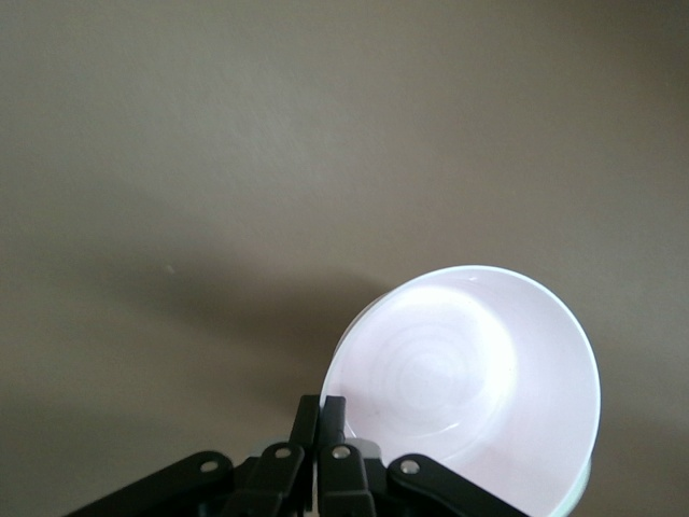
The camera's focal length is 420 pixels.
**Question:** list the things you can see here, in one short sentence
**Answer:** there's a black gripper, a white cup-like container and a plain brownish surface with a shadow on it.

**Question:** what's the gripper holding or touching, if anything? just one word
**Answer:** cup

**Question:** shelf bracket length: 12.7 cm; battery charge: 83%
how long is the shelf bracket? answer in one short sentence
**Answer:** the shelf bracket is 12.7 cm long.

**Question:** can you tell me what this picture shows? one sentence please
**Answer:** a black robot gripper is holding a whitish, round, open container by its rim above a plain brownish-grey surface.

**Question:** The spot at (275, 388) — depth? Reply in plain English.
**Answer:** 32.9 centimetres.

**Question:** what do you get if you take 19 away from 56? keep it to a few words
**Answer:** it's 37

**Question:** Which of the spot at (86, 108) and the point at (474, 377) is at the front, depth-wise? Reply in plain English.
**Answer:** The point at (474, 377) is in front.

